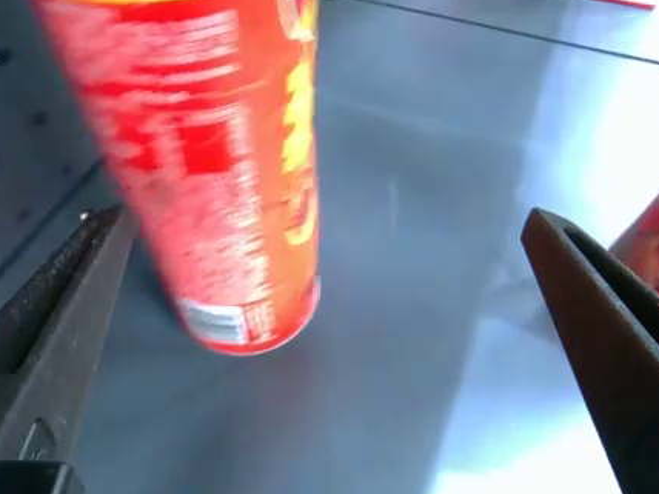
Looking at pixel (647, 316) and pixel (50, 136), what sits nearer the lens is pixel (647, 316).
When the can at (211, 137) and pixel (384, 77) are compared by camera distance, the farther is pixel (384, 77).
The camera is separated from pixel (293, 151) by 5.1 inches.
